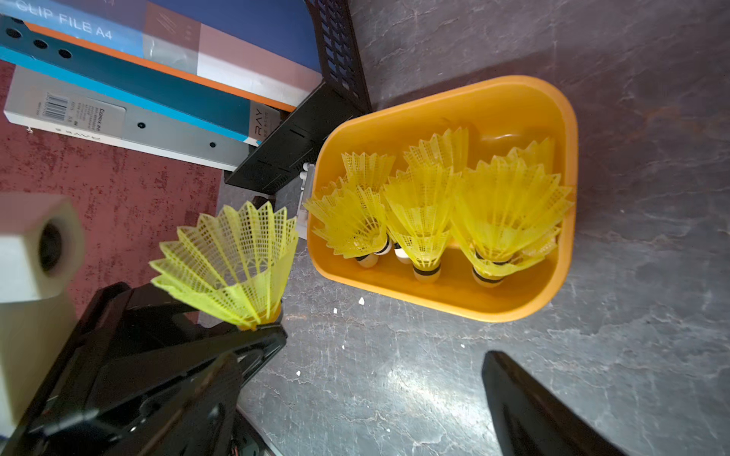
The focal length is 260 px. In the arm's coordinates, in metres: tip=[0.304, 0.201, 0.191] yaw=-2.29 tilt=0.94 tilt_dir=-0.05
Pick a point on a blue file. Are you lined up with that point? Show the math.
Blue file: at (91, 26)
Going straight down, the gripper lands at: (494, 321)
Offset right in the picture ≈ -0.222 m
Offset up in the picture ≈ 0.226 m
Picture right, in the arm's axes = (cos(yaw), sin(yaw)) = (cos(-2.29), sin(-2.29)) = (-0.659, -0.752)
Picture up, in the arm's axes = (-sin(yaw), cos(yaw)) = (0.752, -0.659)
Move = offset right × picture right + offset up × picture up = -0.222 × (-0.659, -0.752) + 0.226 × (0.752, -0.659) = (0.316, 0.018) m
Goal = tip + move = (0.304, 0.201) + (0.316, 0.018) = (0.620, 0.219) m
Length of the move = √(0.316² + 0.018²) = 0.317 m
Lined up (within 0.02 m)? 0.317 ≥ 0.02, so no
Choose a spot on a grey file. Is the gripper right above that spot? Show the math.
Grey file: at (166, 136)
Going straight down, the gripper lands at: (494, 321)
Offset right in the picture ≈ -0.360 m
Offset up in the picture ≈ 0.220 m
Picture right, in the arm's axes = (cos(yaw), sin(yaw)) = (cos(-2.29), sin(-2.29)) = (-0.659, -0.752)
Picture up, in the arm's axes = (-sin(yaw), cos(yaw)) = (0.752, -0.659)
Move = offset right × picture right + offset up × picture up = -0.360 × (-0.659, -0.752) + 0.220 × (0.752, -0.659) = (0.403, 0.126) m
Goal = tip + move = (0.304, 0.201) + (0.403, 0.126) = (0.707, 0.327) m
Length of the move = √(0.403² + 0.126²) = 0.422 m
Lined up (within 0.02 m)? 0.422 ≥ 0.02, so no
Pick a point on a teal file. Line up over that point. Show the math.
Teal file: at (157, 89)
Going straight down, the gripper lands at: (494, 321)
Offset right in the picture ≈ -0.275 m
Offset up in the picture ≈ 0.230 m
Picture right, in the arm's axes = (cos(yaw), sin(yaw)) = (cos(-2.29), sin(-2.29)) = (-0.659, -0.752)
Picture up, in the arm's axes = (-sin(yaw), cos(yaw)) = (0.752, -0.659)
Move = offset right × picture right + offset up × picture up = -0.275 × (-0.659, -0.752) + 0.230 × (0.752, -0.659) = (0.354, 0.055) m
Goal = tip + move = (0.304, 0.201) + (0.354, 0.055) = (0.658, 0.256) m
Length of the move = √(0.354² + 0.055²) = 0.358 m
Lined up to begin with (within 0.02 m)? 0.358 ≥ 0.02, so no
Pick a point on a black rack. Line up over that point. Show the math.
Black rack: at (340, 47)
Going straight down, the gripper lands at: (494, 321)
Offset right in the picture ≈ -0.146 m
Offset up in the picture ≈ 0.323 m
Picture right, in the arm's axes = (cos(yaw), sin(yaw)) = (cos(-2.29), sin(-2.29)) = (-0.659, -0.752)
Picture up, in the arm's axes = (-sin(yaw), cos(yaw)) = (0.752, -0.659)
Move = offset right × picture right + offset up × picture up = -0.146 × (-0.659, -0.752) + 0.323 × (0.752, -0.659) = (0.339, -0.103) m
Goal = tip + move = (0.304, 0.201) + (0.339, -0.103) = (0.643, 0.098) m
Length of the move = √(0.339² + (-0.103)²) = 0.354 m
Lined up to begin with (within 0.02 m)? 0.354 ≥ 0.02, so no
